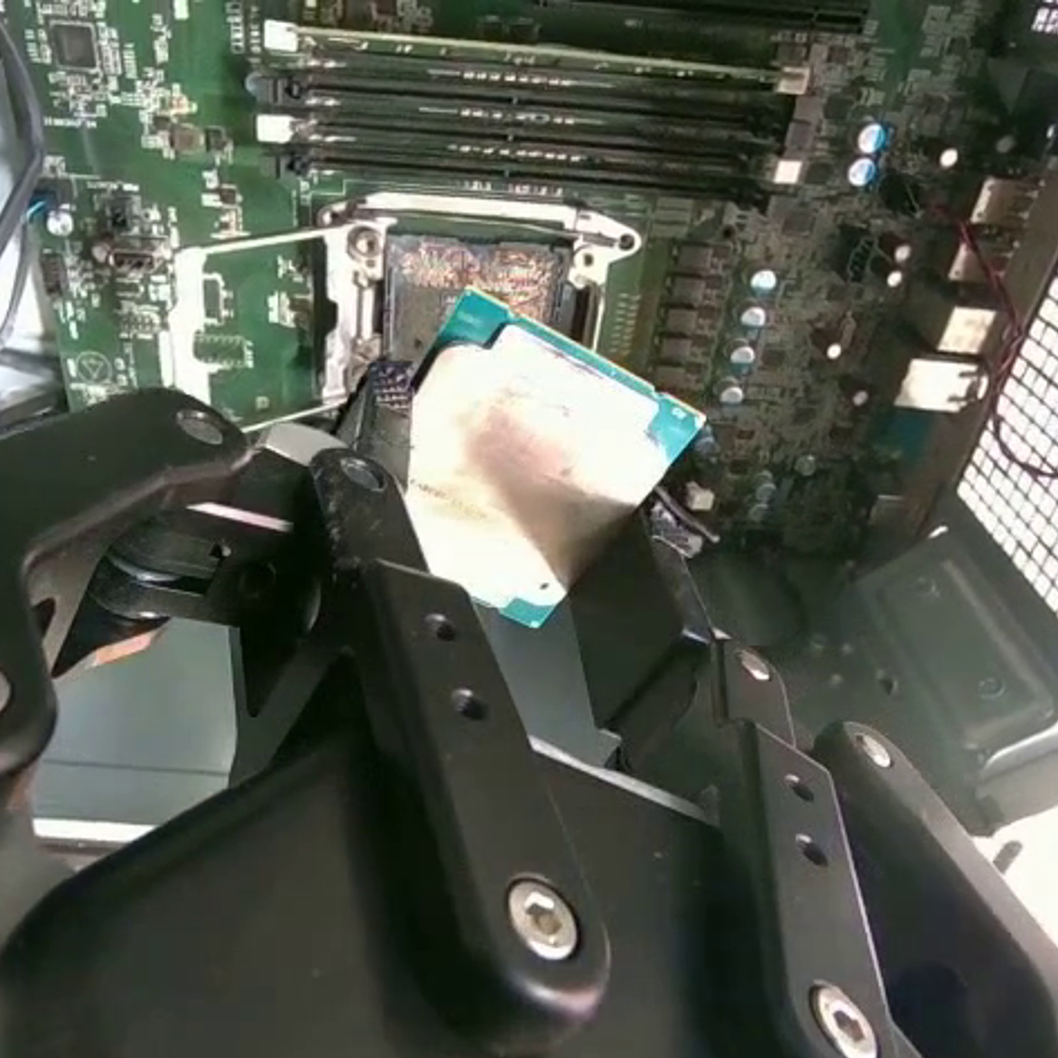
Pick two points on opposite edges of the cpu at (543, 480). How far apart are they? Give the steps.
Actual size: about 3.9 cm
Edges: (412, 407), (617, 522)
Size in pixels = sqrt((617 - 412)^2 + (522 - 407)^2) = 235 px
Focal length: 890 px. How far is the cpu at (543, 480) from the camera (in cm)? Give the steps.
Distance from the camera = focal length * actual size / size in pixels = 890 * 3.9 / 235 = 14.8 cm
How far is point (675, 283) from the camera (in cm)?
28.7
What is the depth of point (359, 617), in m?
0.089
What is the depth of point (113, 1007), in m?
0.051
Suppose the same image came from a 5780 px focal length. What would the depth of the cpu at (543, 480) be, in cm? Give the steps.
Distance from the camera = focal length * actual size / size in pixels = 5780 * 3.9 / 235 = 95.9 cm
